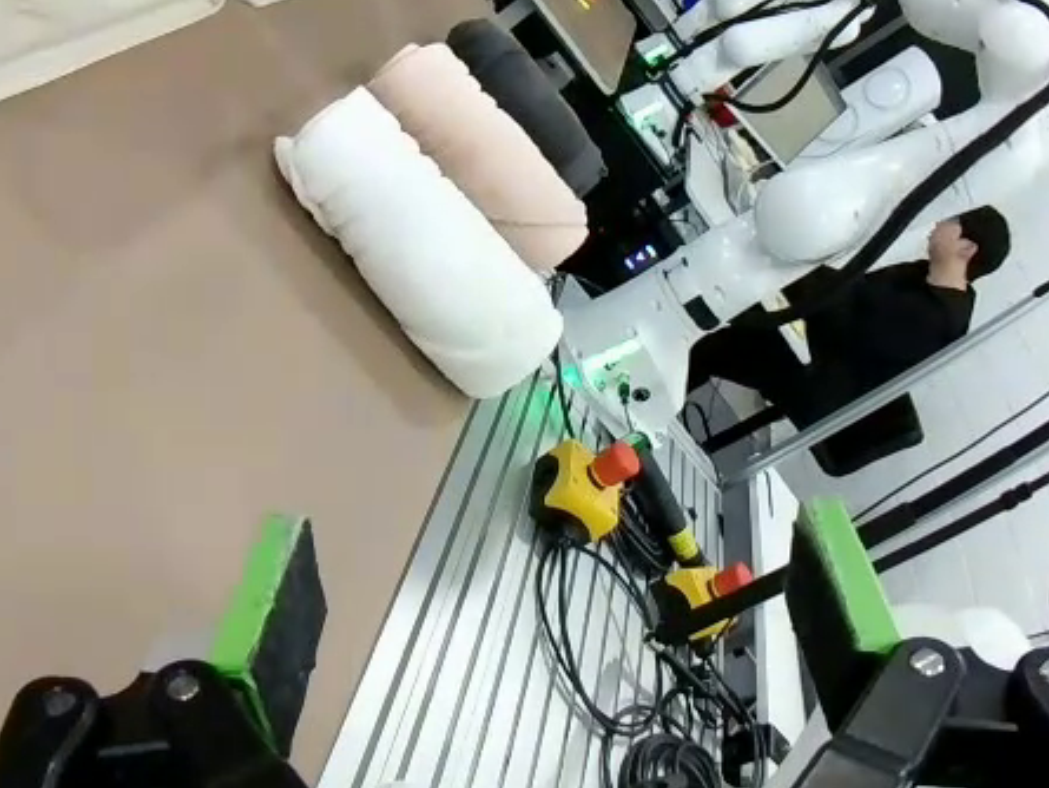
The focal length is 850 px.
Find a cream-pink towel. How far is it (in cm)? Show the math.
Position in the image: (427, 88)
Opposite edges: (396, 55), (574, 251)
Size in the image = sqrt((574 - 396)^2 + (251 - 55)^2) = 265 px
True size ≈ 21.1 cm
Distance from the camera = focal length * true size / size in the image = 850 * 21.1 / 265 = 67.7 cm
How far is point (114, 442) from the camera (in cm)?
31.8
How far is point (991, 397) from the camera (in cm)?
318.4
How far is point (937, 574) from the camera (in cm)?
278.3
